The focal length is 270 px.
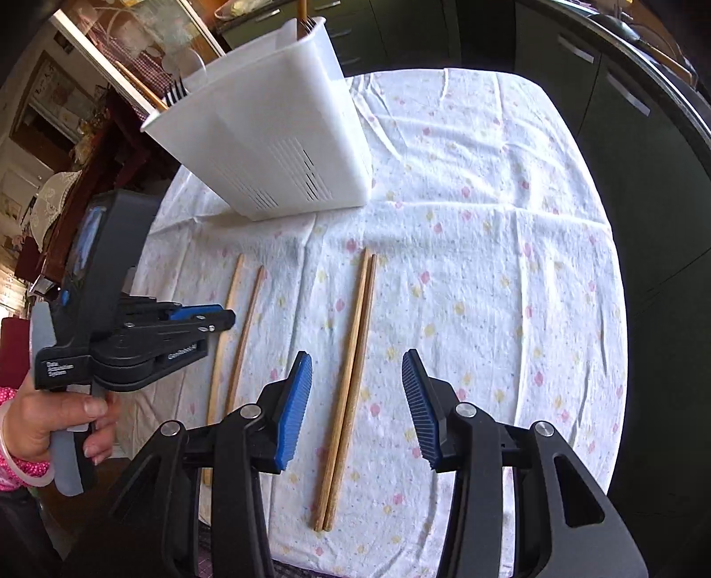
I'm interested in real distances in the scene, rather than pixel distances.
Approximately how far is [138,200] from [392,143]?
0.241 metres

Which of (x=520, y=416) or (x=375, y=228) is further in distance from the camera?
(x=375, y=228)

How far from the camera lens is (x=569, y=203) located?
0.182 meters

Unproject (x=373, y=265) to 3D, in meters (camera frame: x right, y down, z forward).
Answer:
(0.016, -0.022, 0.216)

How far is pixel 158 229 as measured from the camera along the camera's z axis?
0.338 meters

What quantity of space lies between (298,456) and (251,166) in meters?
0.229

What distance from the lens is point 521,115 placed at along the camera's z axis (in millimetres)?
224

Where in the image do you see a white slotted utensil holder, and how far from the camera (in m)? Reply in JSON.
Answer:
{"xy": [276, 147], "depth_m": 0.165}

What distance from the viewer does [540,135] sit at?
0.689ft

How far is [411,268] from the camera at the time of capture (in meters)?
0.209

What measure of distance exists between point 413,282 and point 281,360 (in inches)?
4.81

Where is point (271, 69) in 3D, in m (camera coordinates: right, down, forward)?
(-0.043, -0.117, 0.103)

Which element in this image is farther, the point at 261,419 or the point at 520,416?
the point at 520,416

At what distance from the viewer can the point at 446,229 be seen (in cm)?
20.8

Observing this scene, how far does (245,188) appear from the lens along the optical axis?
0.212 metres

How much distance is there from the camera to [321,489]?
170 millimetres

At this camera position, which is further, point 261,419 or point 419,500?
point 419,500

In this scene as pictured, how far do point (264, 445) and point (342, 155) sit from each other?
17.7 centimetres
